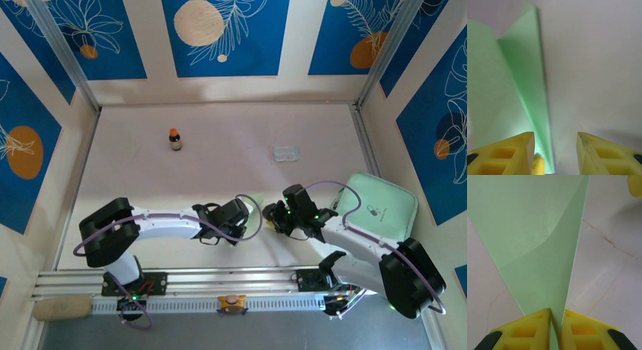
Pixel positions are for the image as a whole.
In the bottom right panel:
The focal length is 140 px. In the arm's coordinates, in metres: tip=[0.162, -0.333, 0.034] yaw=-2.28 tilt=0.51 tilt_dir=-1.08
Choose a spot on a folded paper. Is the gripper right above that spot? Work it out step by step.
Folded paper: pixel (534, 229)
Where the gripper would land: (555, 315)
Offset right in the image ≈ -0.012 m
Offset up in the image ≈ 0.060 m
Image right, in the arm's axes = (cos(yaw), sin(yaw)) = (cos(-2.28), sin(-2.28)) = (-0.651, -0.759)
Image up, in the arm's axes = (-sin(yaw), cos(yaw)) = (0.759, -0.651)
Move = offset right · image right + offset up · image up = -0.012 · (-0.651, -0.759) + 0.060 · (0.759, -0.651) = (0.053, -0.030) m
New position = tip + move = (0.162, -0.333) + (0.053, -0.030) = (0.215, -0.363) m
Length of the move = √(0.053² + (-0.030)²) = 0.061 m
Lined up (within 0.02 m)? 0.061 ≥ 0.02, so no
